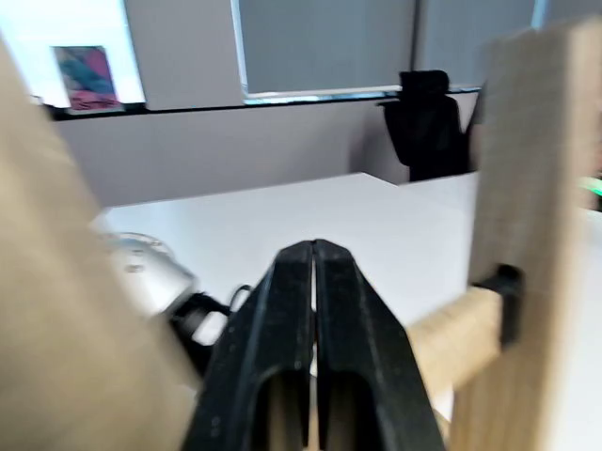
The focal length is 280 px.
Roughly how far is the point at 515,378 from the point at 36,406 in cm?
17.2

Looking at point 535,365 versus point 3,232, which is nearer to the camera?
point 3,232

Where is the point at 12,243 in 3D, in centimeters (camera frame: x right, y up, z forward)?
(-7.1, -0.1, 6.9)

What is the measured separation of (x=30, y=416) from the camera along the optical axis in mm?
68

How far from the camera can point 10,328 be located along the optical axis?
66 millimetres

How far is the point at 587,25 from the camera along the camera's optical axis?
0.086 m

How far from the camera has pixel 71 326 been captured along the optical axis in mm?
79

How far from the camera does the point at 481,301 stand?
0.360 ft

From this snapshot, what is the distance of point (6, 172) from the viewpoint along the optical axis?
70 millimetres

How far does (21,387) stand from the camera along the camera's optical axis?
0.066 m

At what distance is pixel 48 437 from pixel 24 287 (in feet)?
0.125

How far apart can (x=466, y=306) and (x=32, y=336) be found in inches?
5.28

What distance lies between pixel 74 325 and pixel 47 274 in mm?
16

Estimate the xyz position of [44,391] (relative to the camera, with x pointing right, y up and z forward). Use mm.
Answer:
(-65, -38, 70)

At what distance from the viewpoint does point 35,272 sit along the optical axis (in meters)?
0.073

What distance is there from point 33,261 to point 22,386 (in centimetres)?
3.0

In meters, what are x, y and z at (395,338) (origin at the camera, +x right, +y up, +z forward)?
(0.019, -0.021, 0.061)

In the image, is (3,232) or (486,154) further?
(486,154)

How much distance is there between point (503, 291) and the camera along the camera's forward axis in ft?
0.370
